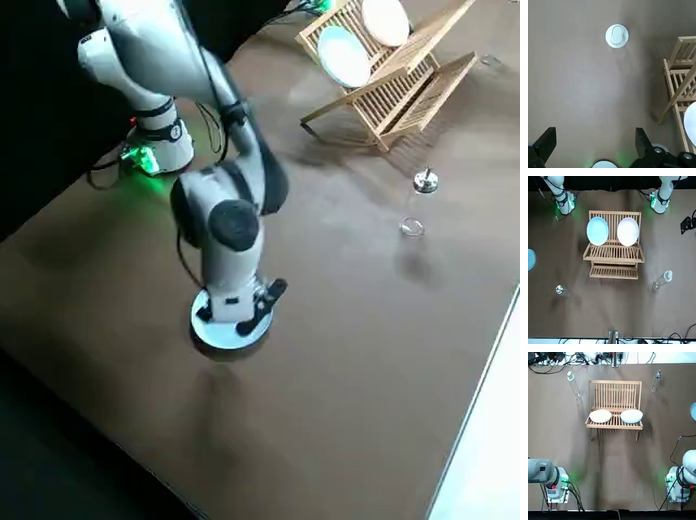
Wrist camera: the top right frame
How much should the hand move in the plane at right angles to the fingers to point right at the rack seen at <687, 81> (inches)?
right 9.1 inches; up 1.5 inches

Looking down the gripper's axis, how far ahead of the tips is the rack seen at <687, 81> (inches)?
roughly 8.6 inches

